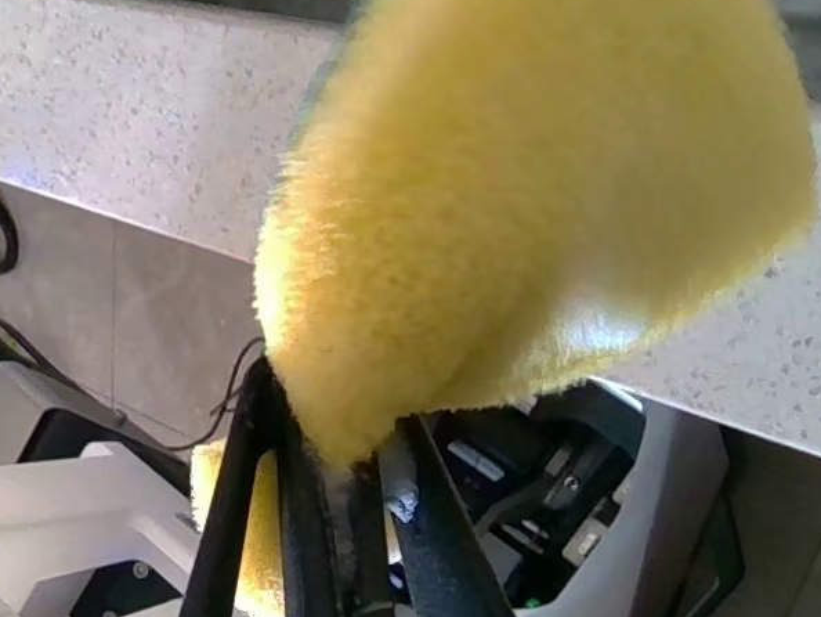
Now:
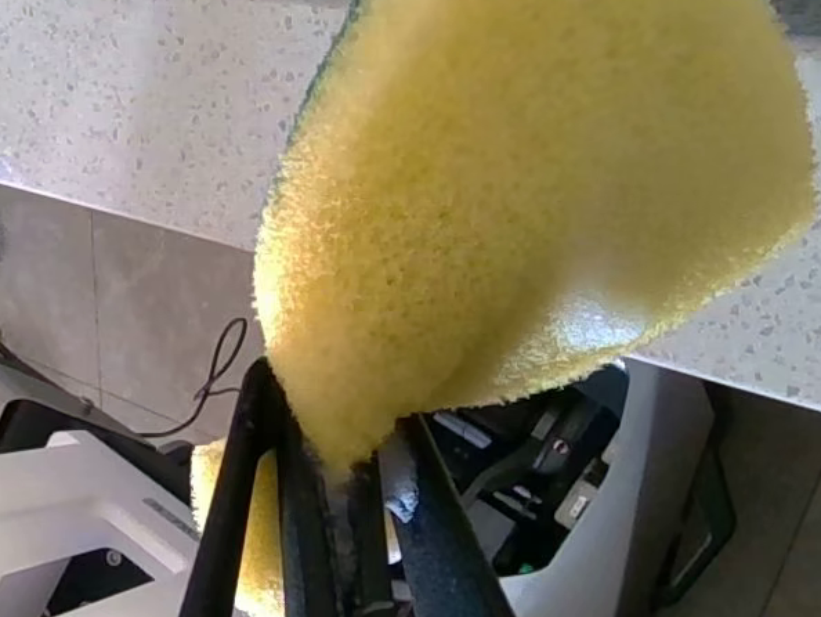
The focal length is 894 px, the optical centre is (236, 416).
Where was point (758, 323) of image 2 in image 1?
[806, 382]
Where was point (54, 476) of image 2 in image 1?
[90, 487]
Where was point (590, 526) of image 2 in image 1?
[599, 563]
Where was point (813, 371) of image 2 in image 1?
out of view
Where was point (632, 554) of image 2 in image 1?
[639, 594]
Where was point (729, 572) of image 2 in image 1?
out of view
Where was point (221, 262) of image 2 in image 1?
[242, 280]
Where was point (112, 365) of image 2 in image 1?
[126, 376]
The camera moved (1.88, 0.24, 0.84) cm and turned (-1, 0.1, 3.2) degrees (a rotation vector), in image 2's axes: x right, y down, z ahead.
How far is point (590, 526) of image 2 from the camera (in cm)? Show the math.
In image 1: (599, 563)
Lens distortion: small
Without the rotation = (599, 563) rotated by (1, -0.1, -3.2) degrees = (603, 527)
Parallax in x = 603 − 590 = 13 px
Pixels from centre = 603 − 236 = 367 px
Depth = (focal length × move right − pixels from centre × move ahead) / parallax = (894 × 1.88 − 367 × 0.84) / 13 = (1680.72 − 308.28) / 13 = 1372.44 / 13 = 105.6 cm
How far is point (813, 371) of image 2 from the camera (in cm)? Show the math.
In image 1: out of view, so can't triangulate
Estimated depth ≈ 26.2 cm
